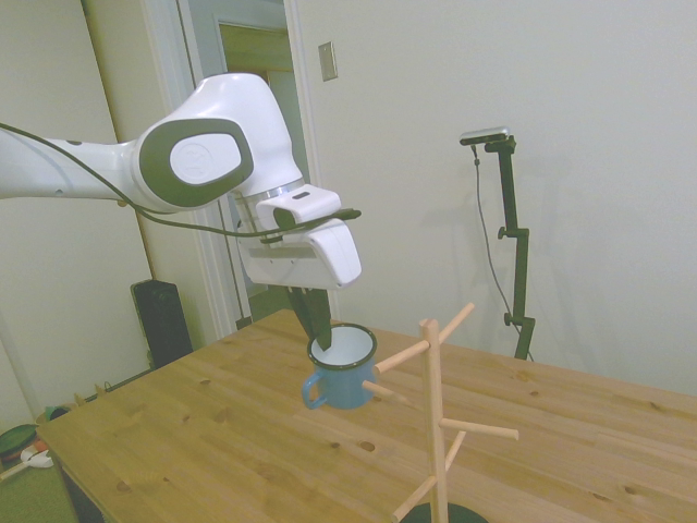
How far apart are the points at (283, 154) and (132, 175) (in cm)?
16.1
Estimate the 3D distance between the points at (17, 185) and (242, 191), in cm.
21.5
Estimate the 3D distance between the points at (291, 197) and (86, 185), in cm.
22.4
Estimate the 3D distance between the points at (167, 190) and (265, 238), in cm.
13.4
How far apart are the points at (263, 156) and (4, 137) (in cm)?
24.1
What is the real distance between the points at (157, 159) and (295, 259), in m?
0.184
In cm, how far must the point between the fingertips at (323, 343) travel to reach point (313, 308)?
6.4
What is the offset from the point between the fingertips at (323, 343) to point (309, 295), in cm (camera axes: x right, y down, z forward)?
-1.5, -6.8, -4.4
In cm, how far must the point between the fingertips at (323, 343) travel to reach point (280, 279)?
10.6
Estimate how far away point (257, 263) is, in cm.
57.4
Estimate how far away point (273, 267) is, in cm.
55.0
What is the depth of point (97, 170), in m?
0.477
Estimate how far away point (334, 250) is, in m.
0.461
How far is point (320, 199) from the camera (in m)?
0.467
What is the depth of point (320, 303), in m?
0.547
